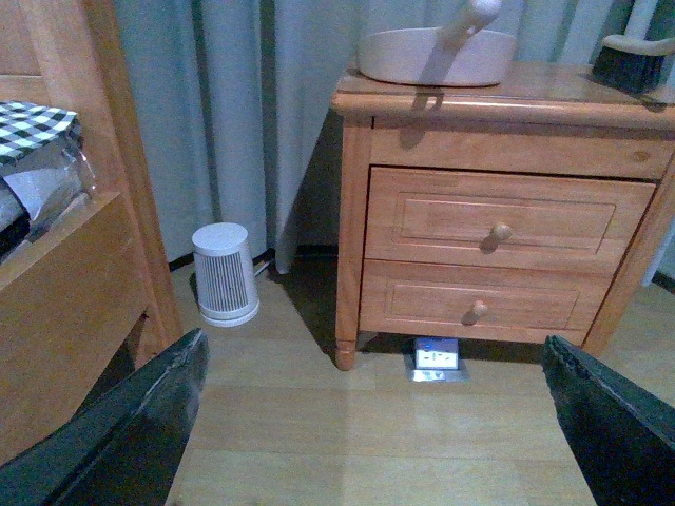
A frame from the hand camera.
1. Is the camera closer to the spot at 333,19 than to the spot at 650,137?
no
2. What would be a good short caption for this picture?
Wooden furniture in a curtained room
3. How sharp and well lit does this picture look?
It is fairly clear and evenly lit, with soft shadows under the furniture.
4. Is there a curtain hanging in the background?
Yes, a blue-grey one
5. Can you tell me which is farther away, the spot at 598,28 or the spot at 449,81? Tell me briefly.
Looks like the spot at 598,28.
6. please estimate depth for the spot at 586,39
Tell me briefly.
78.1 cm or so.
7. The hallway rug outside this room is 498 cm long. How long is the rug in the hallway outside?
498 cm
